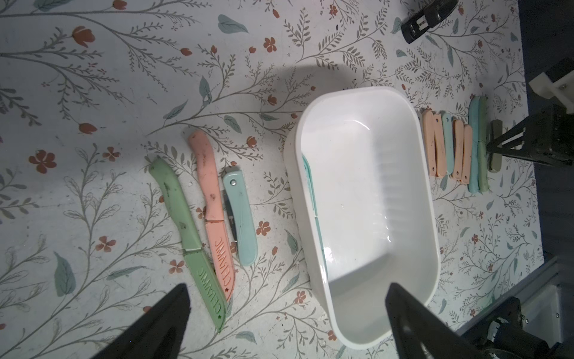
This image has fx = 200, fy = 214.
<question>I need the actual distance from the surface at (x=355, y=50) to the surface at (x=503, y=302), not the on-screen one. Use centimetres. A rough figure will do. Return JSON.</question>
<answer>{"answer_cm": 55}</answer>
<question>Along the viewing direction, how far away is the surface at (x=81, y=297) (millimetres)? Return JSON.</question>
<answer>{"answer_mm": 173}</answer>
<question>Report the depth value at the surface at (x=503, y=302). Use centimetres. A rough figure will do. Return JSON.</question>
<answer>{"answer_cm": 41}</answer>
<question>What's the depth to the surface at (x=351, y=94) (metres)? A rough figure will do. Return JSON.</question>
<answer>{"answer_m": 0.20}</answer>
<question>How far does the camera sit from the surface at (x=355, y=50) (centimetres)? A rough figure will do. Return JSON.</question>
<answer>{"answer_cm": 28}</answer>
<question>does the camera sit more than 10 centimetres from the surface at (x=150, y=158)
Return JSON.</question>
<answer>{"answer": true}</answer>
